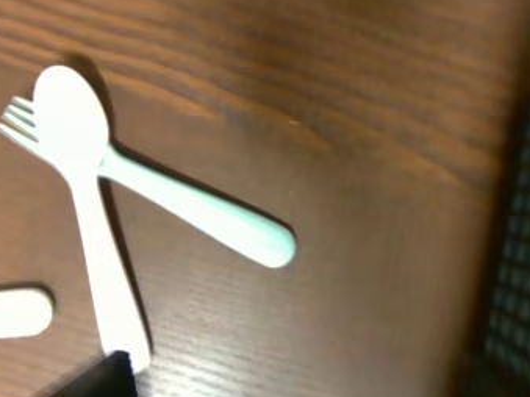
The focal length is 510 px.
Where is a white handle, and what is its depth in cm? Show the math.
Position in the image: (252, 235)
Edges: (104, 161), (293, 255)
Size in the image = √((293 − 104)² + (255 − 161)²) = 211 px
True size ≈ 11.0 cm
Distance = focal length × true size ÷ size in the image = 510 × 11.0 ÷ 211 = 26.6 cm
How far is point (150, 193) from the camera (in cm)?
26.6
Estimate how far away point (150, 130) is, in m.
0.269
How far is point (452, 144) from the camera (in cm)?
27.8
